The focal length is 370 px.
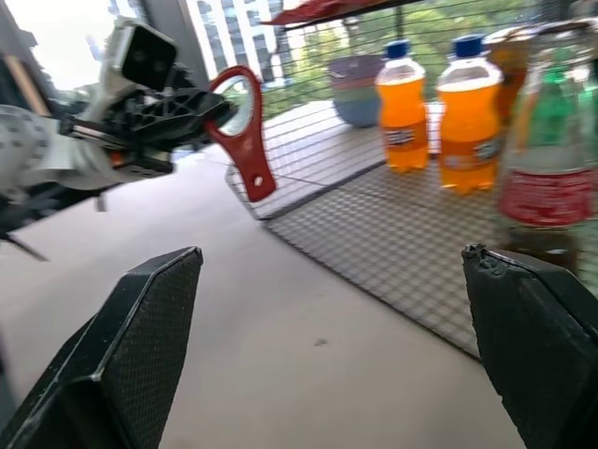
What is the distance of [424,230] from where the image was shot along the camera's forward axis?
0.366 meters

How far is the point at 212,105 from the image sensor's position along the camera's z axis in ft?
0.880

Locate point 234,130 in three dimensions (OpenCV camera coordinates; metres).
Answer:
(-0.043, -0.067, 0.263)

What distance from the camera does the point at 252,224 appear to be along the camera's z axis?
17.75 inches

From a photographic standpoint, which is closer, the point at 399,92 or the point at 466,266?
the point at 466,266

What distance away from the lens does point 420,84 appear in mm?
436

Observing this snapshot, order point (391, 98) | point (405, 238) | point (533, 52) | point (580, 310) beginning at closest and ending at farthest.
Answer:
point (580, 310) < point (533, 52) < point (405, 238) < point (391, 98)

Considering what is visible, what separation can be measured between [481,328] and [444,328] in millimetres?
184

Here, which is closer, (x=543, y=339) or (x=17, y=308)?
(x=543, y=339)

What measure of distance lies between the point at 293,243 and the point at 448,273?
15.6 cm

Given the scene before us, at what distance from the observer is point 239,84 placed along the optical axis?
0.268 meters

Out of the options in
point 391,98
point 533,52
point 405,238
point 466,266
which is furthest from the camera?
point 391,98

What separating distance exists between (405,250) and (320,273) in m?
0.083

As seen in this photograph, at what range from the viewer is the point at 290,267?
358mm

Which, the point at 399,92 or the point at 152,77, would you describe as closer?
the point at 152,77

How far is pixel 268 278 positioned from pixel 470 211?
21.5 cm

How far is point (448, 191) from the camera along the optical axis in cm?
42.0

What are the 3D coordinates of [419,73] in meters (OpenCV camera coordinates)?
(0.146, -0.178, 0.434)

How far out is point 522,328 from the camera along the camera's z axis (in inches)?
2.82

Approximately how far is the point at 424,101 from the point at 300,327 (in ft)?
1.032

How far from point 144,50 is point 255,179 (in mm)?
125

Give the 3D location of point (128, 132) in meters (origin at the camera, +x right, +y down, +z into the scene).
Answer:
(-0.132, -0.072, 0.290)

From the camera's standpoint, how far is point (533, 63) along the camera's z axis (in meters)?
0.200
